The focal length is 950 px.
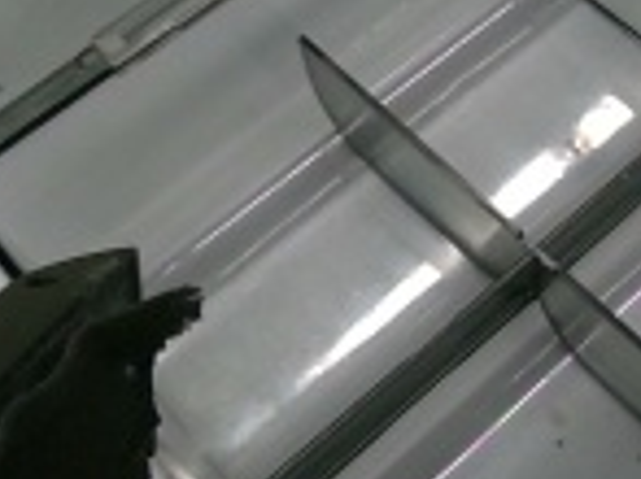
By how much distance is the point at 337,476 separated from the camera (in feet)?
0.518

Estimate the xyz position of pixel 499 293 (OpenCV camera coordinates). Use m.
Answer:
(0.030, 0.009, 0.154)

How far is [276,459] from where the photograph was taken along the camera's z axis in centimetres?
16.2

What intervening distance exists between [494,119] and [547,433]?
64mm

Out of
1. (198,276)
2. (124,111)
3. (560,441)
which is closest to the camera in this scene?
(560,441)

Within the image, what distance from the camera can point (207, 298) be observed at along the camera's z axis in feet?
0.587

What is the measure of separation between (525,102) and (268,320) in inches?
2.61

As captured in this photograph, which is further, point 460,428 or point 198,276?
point 198,276

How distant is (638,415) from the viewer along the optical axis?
0.154 metres

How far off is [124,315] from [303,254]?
8.9 cm

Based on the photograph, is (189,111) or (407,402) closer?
(407,402)

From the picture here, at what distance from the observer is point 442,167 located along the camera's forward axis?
0.156 m

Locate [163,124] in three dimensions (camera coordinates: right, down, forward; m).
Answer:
(-0.031, -0.023, 0.199)

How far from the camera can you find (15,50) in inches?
8.52

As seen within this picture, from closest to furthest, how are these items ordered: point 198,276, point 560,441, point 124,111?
point 560,441 → point 198,276 → point 124,111

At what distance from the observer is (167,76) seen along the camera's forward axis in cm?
20.5

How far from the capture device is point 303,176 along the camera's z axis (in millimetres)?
187

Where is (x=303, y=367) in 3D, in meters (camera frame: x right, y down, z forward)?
(-0.003, 0.023, 0.169)

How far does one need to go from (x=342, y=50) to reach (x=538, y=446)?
0.092 m

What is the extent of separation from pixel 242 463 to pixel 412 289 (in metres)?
0.043

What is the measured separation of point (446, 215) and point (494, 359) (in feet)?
0.089

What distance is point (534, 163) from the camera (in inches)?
7.06
